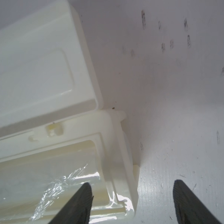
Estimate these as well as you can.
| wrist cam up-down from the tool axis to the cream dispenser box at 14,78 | up: 5.8 cm |
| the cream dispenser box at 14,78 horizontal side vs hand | left |
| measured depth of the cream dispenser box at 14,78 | 15.0 cm |
